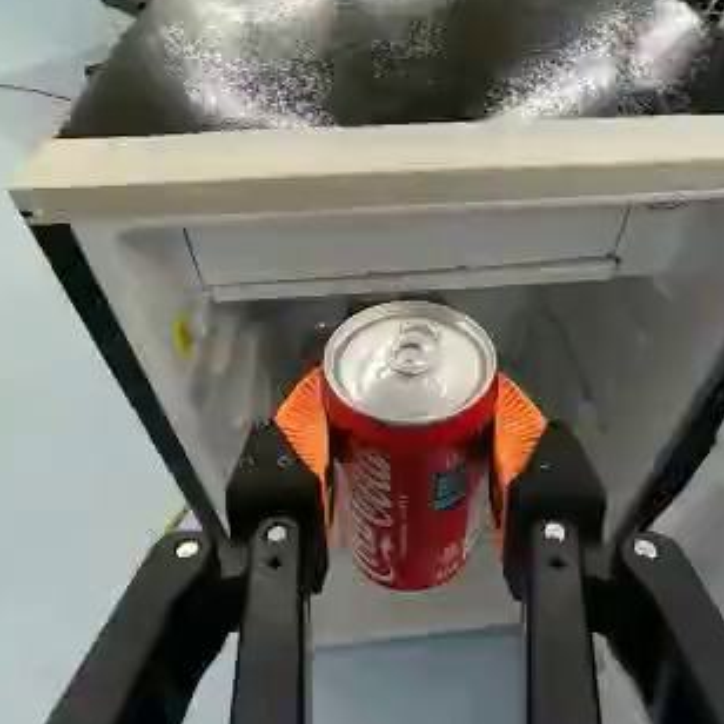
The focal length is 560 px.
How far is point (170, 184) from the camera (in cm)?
27.9
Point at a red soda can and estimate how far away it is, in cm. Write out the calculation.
Location: (410, 461)
Edge pixels: (337, 445), (480, 445)
Apparent span = 480 - 337 = 143 px
Actual span ≈ 3.9 cm
Distance from the camera = focal length * actual span / apparent span = 560 * 3.9 / 143 = 15.3 cm
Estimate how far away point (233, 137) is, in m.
0.31
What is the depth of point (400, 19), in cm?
44.7
